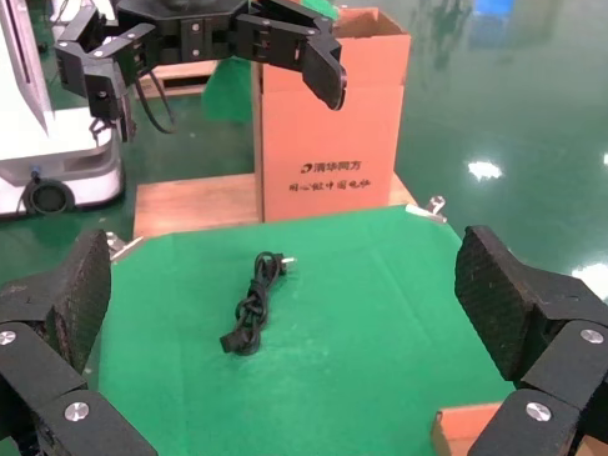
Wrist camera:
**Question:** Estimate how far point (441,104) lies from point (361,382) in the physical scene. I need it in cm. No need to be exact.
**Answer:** Roughly 260cm.

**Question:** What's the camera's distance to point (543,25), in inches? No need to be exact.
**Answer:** Its depth is about 163in.

